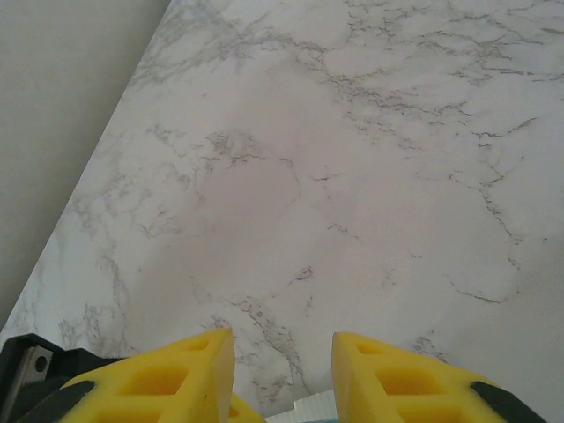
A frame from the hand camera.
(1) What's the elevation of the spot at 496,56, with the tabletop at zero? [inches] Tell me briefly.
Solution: It's 0.0 inches up.
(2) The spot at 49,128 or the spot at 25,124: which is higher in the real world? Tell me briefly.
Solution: The spot at 25,124 is higher.
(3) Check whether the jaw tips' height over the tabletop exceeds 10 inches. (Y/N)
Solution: N
